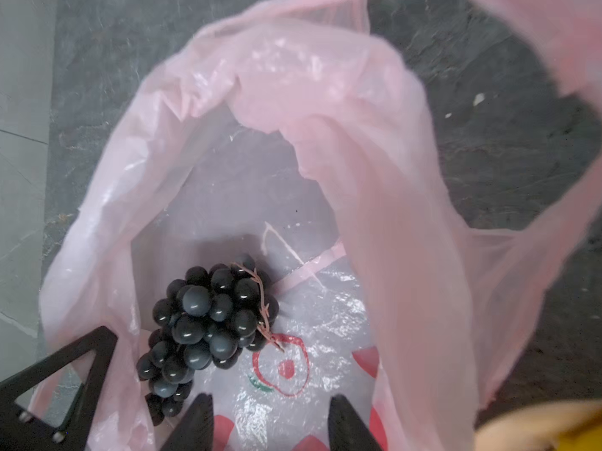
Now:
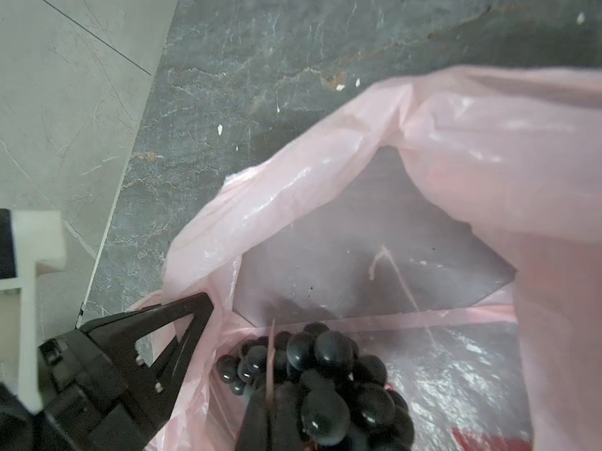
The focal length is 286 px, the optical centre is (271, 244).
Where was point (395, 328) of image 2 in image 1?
[290, 287]
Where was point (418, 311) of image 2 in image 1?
[303, 266]
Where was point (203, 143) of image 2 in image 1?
hidden
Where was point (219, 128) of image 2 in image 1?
hidden
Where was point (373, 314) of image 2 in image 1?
[275, 283]
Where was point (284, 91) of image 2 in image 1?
hidden
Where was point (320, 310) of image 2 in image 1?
hidden
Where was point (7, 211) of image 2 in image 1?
moved
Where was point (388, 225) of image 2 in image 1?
[264, 204]
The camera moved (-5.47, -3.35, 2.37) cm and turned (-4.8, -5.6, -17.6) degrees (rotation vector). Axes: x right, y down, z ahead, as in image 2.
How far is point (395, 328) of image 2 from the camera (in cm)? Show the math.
In image 1: (290, 287)
Lens distortion: small
Without the rotation = (290, 287) rotated by (4.8, 5.6, 17.6) degrees = (307, 271)
Disparity in x = 307 - 395 = -88 px
Pixels from centre = 307 - 271 = 36 px
Depth = (focal length · move right - pixels from centre · move ahead) / disparity = (286 · (-5.47) - 36 · 2.37) / (-88) = (-1564.42 - 85.32) / (-88) = -1649.74 / (-88) = 18.7 cm
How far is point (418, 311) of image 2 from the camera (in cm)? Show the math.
In image 1: (303, 266)
Lens distortion: small
Without the rotation = (303, 266) rotated by (4.8, 5.6, 17.6) degrees = (326, 256)
Disparity in x = 326 - 418 = -92 px
Pixels from centre = 326 - 271 = 55 px
Depth = (focal length · move right - pixels from centre · move ahead) / disparity = (286 · (-5.47) - 55 · 2.37) / (-92) = (-1564.42 - 130.35) / (-92) = -1694.77 / (-92) = 18.4 cm
